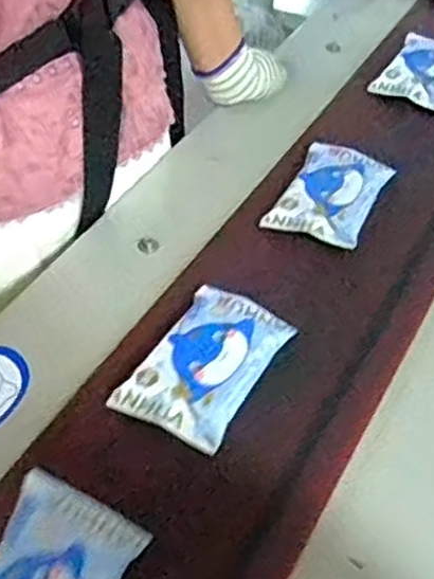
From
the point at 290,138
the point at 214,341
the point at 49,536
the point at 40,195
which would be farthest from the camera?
the point at 290,138

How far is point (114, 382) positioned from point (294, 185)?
287 mm

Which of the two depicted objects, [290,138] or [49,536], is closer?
[49,536]

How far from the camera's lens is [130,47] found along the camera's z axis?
65.8cm

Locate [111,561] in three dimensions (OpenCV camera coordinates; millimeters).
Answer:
(-64, 163, 424)

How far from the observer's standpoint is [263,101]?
849mm

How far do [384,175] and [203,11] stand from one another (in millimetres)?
238

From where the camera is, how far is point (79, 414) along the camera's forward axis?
526 millimetres

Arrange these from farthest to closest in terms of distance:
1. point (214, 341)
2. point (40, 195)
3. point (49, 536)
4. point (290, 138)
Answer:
point (290, 138), point (40, 195), point (214, 341), point (49, 536)

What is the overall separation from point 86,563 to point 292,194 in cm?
41.0

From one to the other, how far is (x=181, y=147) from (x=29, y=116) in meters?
0.23

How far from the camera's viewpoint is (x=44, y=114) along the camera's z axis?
596 mm

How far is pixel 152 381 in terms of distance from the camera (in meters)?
0.53

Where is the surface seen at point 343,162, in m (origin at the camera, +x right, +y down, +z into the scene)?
(0.123, -0.120, 0.755)

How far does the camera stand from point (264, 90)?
0.85 meters

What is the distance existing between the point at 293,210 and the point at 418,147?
0.674ft

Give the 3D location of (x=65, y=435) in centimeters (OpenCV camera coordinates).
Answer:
(-10.9, 10.5, 51.8)

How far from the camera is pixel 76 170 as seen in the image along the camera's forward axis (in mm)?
643

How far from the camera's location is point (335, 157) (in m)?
0.76

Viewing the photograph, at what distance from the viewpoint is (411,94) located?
0.86 meters

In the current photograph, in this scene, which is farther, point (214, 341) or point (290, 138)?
point (290, 138)

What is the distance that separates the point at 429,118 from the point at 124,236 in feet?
1.22

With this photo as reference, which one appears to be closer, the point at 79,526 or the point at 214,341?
the point at 79,526
